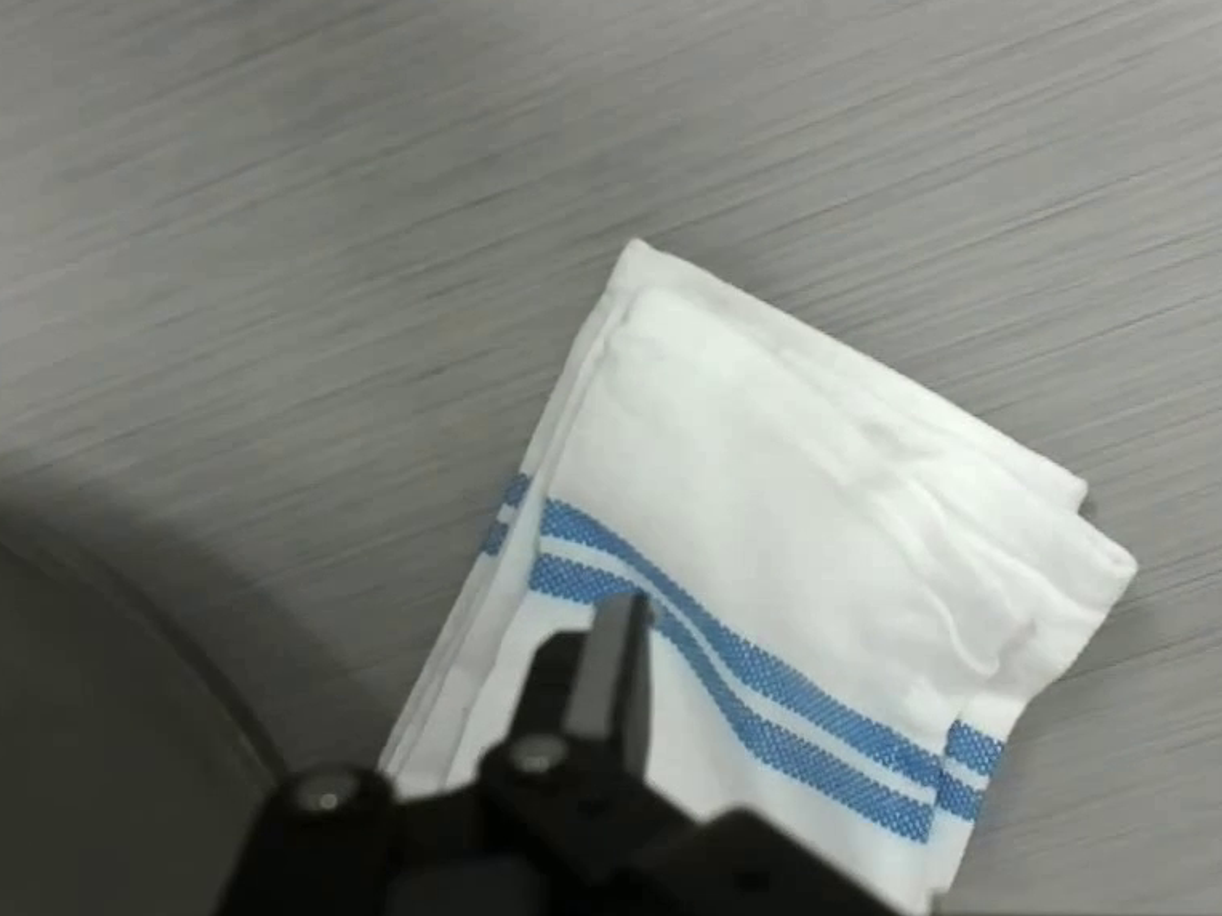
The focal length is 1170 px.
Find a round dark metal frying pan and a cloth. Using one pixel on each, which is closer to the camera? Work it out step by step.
Round dark metal frying pan: pixel (0, 769), depth ≈ 33.1 cm
Cloth: pixel (862, 553), depth ≈ 29.0 cm
Comparison: 29.0 < 33.1
Closer: cloth
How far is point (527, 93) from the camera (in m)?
0.289
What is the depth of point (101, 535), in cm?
31.7
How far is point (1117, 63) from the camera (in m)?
0.281
